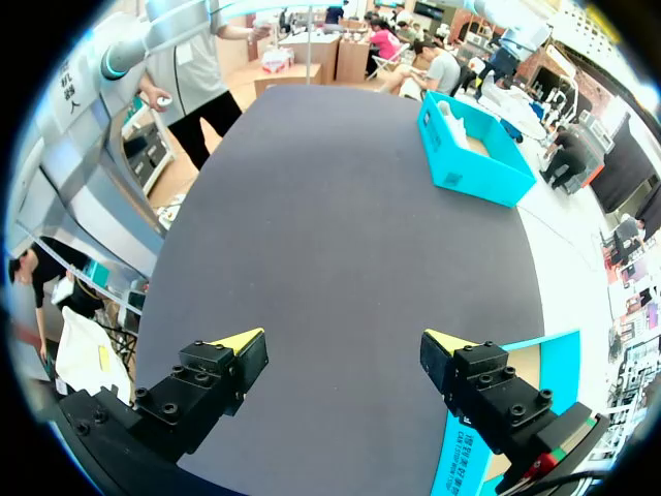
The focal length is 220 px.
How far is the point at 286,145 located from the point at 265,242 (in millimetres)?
313

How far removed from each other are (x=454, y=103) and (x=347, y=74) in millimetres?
2647

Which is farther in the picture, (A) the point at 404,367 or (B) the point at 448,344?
(A) the point at 404,367

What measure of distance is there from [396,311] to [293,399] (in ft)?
0.77

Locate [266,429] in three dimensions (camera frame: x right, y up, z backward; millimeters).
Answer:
(-131, -295, -260)

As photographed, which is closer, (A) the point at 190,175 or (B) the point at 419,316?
(B) the point at 419,316

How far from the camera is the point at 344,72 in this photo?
2.27 metres

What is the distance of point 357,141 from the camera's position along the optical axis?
573 millimetres

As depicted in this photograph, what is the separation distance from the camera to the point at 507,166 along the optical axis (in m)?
0.40

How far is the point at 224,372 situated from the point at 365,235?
390 millimetres

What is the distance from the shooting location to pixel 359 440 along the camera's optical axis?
26.6 cm

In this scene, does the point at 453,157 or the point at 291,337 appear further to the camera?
the point at 453,157

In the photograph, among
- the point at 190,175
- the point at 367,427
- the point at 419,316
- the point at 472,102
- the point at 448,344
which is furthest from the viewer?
the point at 472,102

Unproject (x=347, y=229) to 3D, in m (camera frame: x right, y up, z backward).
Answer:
(0.005, 0.049, -0.437)

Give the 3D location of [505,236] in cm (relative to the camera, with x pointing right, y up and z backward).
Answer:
(44.3, 5.0, -48.0)

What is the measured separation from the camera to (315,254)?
16.05 inches

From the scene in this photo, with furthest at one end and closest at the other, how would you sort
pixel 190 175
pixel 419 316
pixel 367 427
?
pixel 190 175 > pixel 419 316 > pixel 367 427

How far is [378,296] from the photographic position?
38.3 cm

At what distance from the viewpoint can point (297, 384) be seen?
0.30m

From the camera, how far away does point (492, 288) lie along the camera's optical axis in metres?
0.41

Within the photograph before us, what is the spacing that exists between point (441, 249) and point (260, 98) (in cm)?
87.8

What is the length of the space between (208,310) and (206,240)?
0.15 meters

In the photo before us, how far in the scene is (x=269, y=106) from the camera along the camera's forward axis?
2.120ft
